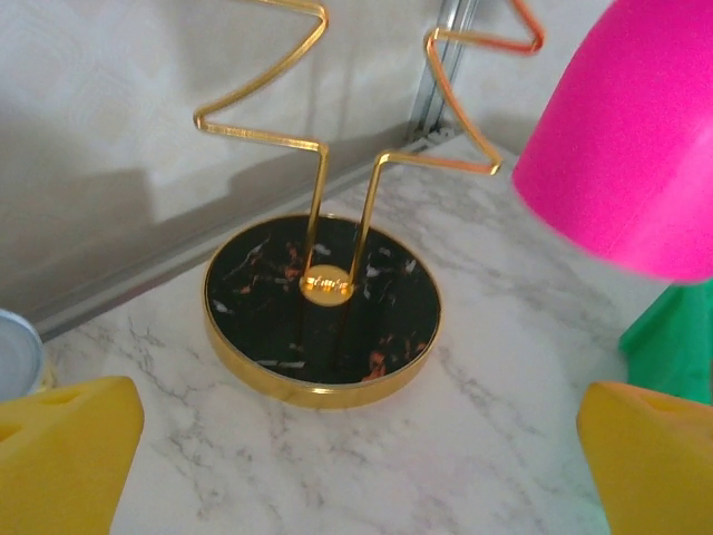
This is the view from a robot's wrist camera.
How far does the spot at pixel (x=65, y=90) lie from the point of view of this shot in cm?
24.7 centimetres
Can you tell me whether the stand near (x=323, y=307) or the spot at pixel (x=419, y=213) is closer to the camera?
the stand near (x=323, y=307)
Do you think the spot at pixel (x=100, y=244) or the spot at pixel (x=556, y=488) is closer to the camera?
the spot at pixel (x=556, y=488)
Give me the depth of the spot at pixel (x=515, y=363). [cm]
29.0 centimetres
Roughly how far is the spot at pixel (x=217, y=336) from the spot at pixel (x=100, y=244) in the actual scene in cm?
14.6 centimetres
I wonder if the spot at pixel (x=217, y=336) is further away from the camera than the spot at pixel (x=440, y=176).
no
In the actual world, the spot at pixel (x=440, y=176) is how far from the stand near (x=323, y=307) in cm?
24.6 centimetres
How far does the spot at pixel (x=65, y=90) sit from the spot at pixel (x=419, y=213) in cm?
27.7 centimetres
